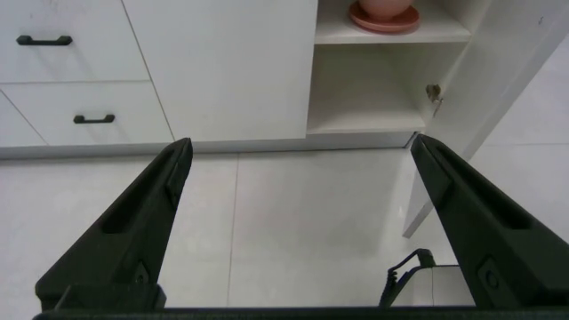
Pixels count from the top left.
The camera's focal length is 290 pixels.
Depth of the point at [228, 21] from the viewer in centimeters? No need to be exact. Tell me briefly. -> It's 60 cm away.
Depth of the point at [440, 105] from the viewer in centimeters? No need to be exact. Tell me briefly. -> It's 81 cm away.
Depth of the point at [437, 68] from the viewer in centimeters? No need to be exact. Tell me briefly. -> It's 80 cm away.
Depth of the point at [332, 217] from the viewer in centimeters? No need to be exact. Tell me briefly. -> It's 81 cm away.
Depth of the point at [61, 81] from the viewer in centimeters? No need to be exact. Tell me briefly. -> It's 69 cm away.
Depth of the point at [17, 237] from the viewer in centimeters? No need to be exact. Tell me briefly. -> It's 76 cm away.
